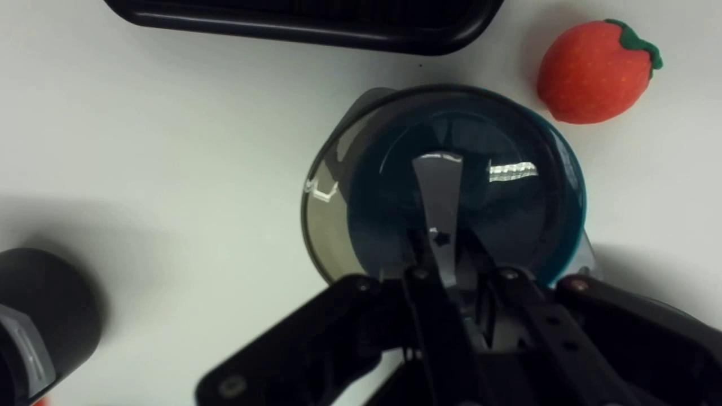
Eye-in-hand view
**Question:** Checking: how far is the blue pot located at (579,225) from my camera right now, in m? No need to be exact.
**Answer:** approx. 0.18 m

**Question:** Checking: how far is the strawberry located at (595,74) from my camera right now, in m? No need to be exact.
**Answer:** approx. 0.21 m

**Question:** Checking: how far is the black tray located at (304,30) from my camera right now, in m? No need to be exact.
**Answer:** approx. 0.25 m

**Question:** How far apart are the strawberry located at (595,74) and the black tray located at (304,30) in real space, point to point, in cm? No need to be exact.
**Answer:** approx. 16 cm

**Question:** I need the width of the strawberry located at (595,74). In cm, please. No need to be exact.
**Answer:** approx. 5 cm

